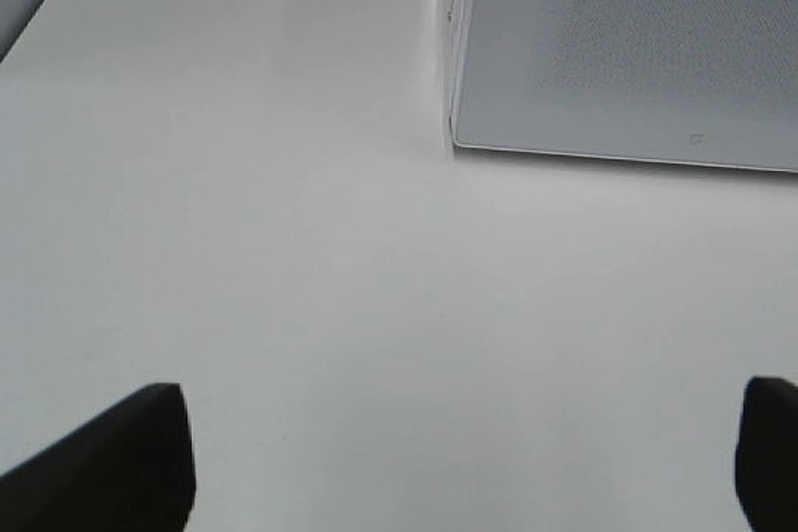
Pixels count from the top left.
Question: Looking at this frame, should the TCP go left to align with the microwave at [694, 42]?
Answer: No

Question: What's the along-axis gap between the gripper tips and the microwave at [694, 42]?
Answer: 36.7 centimeters

